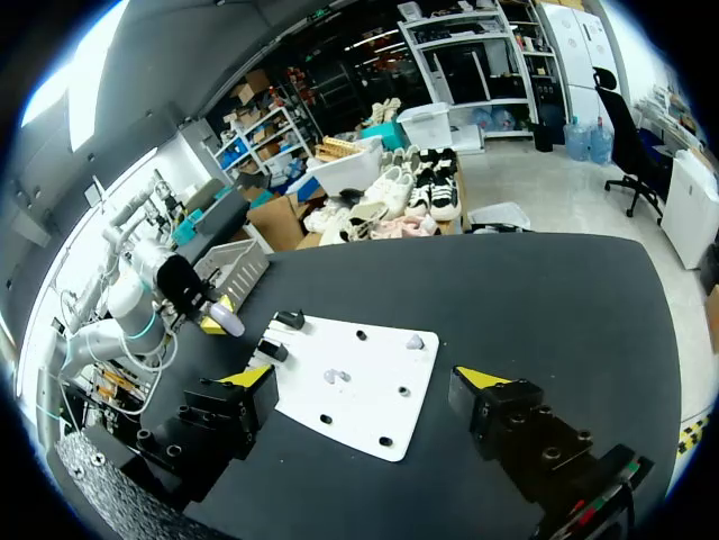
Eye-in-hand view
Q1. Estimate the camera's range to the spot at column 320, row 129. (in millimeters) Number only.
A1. 3072

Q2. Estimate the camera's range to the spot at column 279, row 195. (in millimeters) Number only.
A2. 3124

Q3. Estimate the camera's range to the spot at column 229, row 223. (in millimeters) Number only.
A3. 1319

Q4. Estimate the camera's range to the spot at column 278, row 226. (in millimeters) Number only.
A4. 1633

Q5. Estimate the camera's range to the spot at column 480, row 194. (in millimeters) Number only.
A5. 1701

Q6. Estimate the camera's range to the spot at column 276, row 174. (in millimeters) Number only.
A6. 3389

